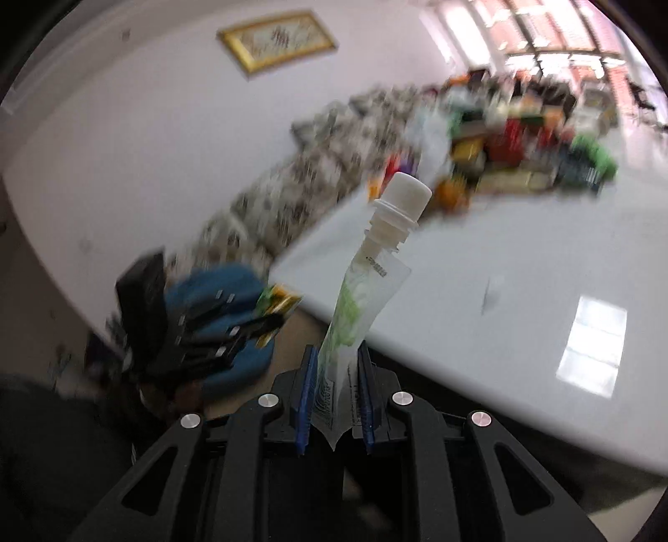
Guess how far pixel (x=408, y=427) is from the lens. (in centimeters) 6.5 centimeters
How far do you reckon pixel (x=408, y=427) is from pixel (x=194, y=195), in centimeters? 165.7 centimeters
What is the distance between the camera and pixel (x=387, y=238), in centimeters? 10.3 centimeters
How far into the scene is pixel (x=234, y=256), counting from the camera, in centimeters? 132.6 centimeters
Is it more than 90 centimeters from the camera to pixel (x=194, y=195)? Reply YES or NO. YES
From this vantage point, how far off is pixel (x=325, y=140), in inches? 60.5 inches
